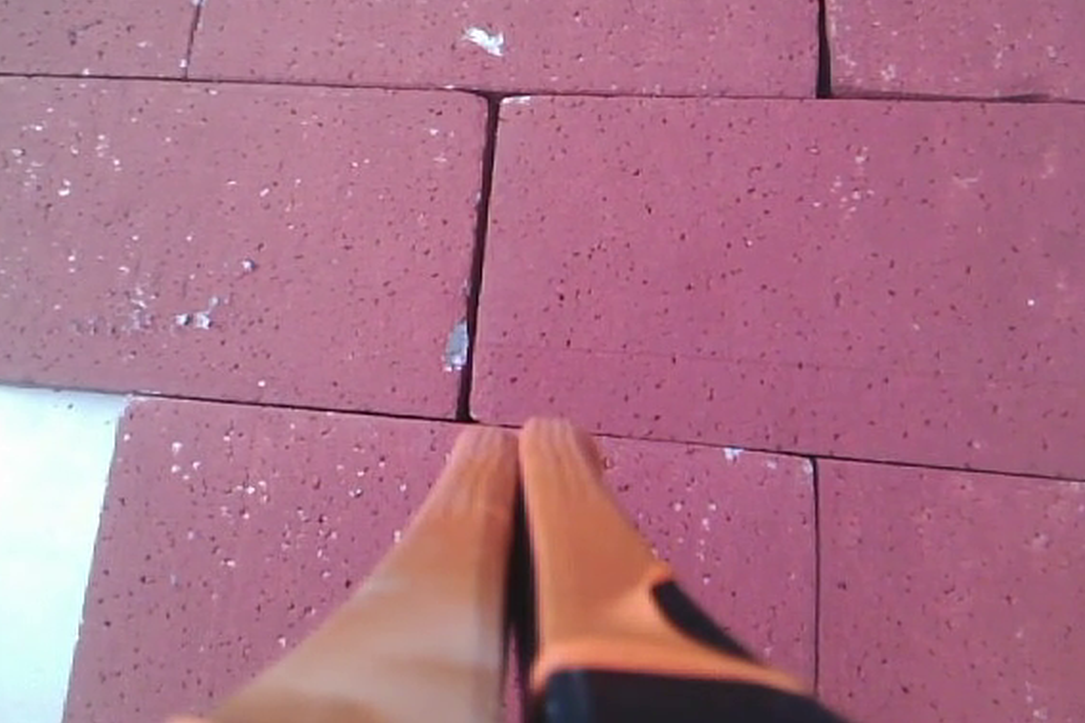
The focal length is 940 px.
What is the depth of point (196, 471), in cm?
32.8
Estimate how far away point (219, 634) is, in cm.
31.3
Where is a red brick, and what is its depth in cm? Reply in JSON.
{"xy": [829, 278], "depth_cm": 30.8}
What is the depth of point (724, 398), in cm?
30.4
